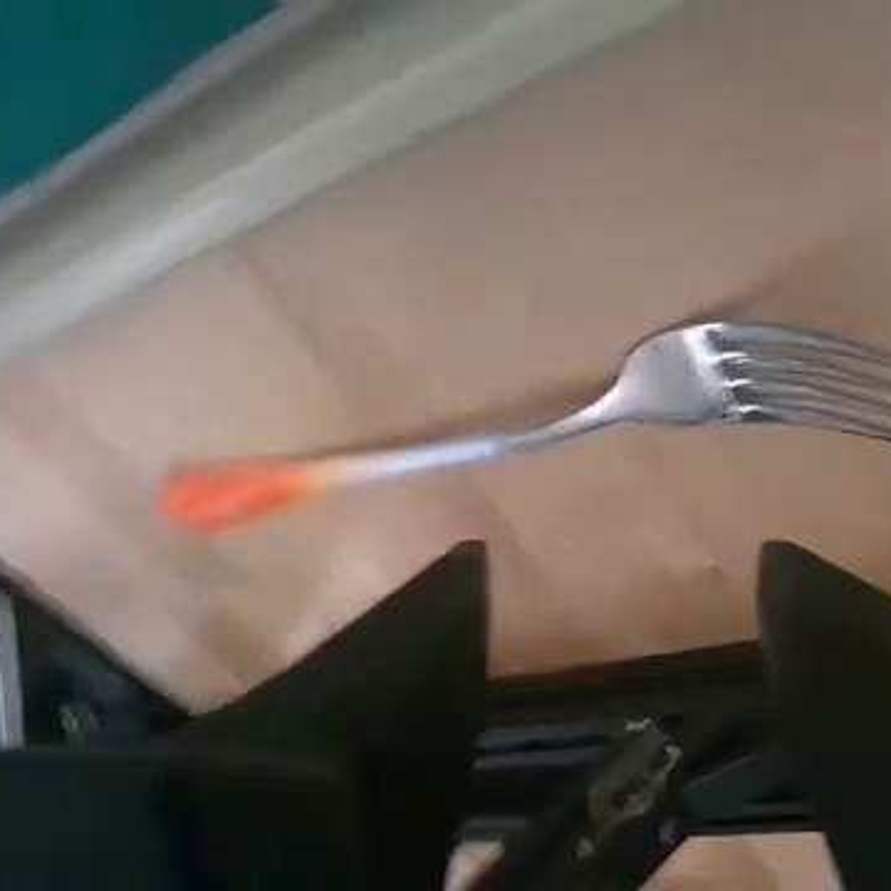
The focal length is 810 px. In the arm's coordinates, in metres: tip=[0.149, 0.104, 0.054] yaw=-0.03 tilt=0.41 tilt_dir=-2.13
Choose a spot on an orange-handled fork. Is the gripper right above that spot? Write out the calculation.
Orange-handled fork: at (590, 419)
Where the gripper would land: (683, 325)
Error right in the picture ≈ -0.017 m
Error up in the picture ≈ -0.027 m
Picture right, in the arm's axes = (cos(yaw), sin(yaw)) = (cos(-0.03), sin(-0.03)) = (1.000, -0.030)
Picture up, in the arm's axes = (-sin(yaw), cos(yaw)) = (0.030, 1.000)
Move = error right × picture right + error up × picture up = -0.017 × (1.000, -0.030) + (-0.027) × (0.030, 1.000) = (-0.018, -0.026) m
Goal = tip + move = (0.149, 0.104) + (-0.018, -0.026) = (0.131, 0.078) m
Length of the move = √((-0.018)² + (-0.026)²) = 0.032 m
Lined up (within 0.02 m)? 0.032 ≥ 0.02, so no
